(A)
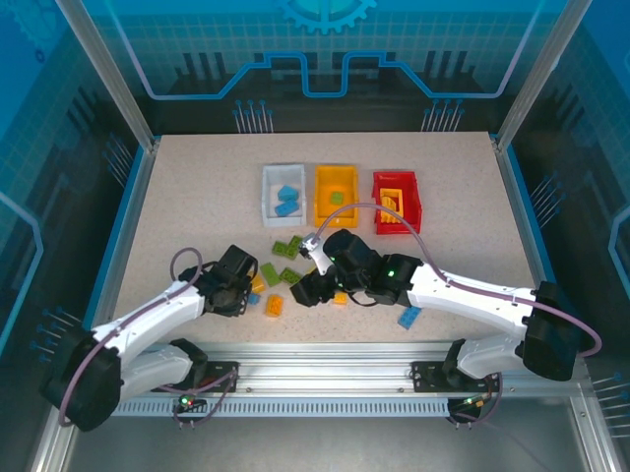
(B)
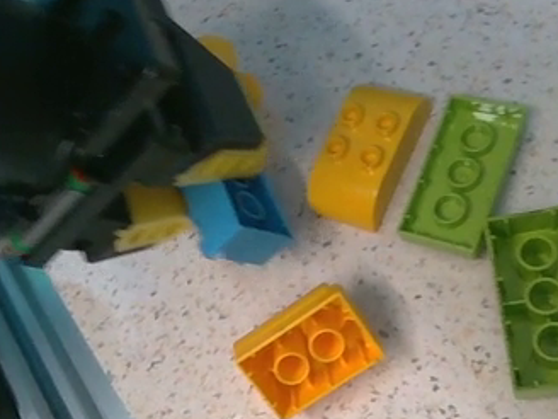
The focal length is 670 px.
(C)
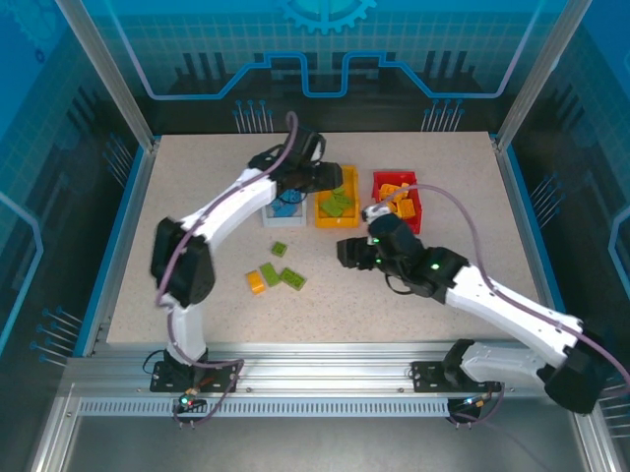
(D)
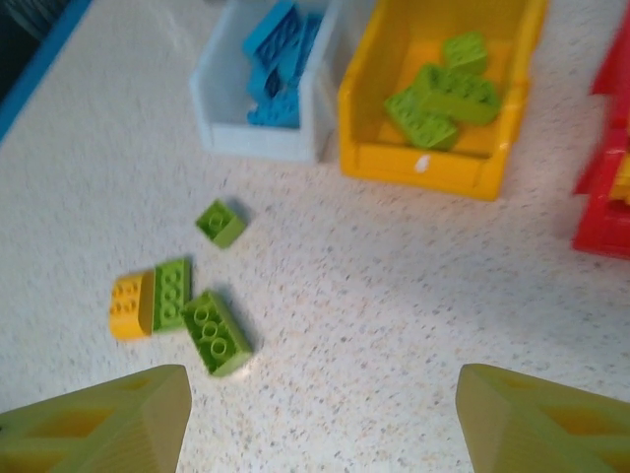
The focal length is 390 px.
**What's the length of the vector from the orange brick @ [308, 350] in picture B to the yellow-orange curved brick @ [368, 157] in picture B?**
around 0.084 m

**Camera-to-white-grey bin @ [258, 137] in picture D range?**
around 0.336 m

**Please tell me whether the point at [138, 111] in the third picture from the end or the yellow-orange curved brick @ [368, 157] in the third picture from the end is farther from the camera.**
the yellow-orange curved brick @ [368, 157] in the third picture from the end

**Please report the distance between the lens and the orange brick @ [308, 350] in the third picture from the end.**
around 0.246 m

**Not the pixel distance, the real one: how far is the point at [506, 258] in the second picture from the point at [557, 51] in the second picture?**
around 0.100 m

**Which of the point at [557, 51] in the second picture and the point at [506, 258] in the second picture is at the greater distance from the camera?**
the point at [557, 51] in the second picture

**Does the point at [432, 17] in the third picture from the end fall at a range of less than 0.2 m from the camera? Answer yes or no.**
no

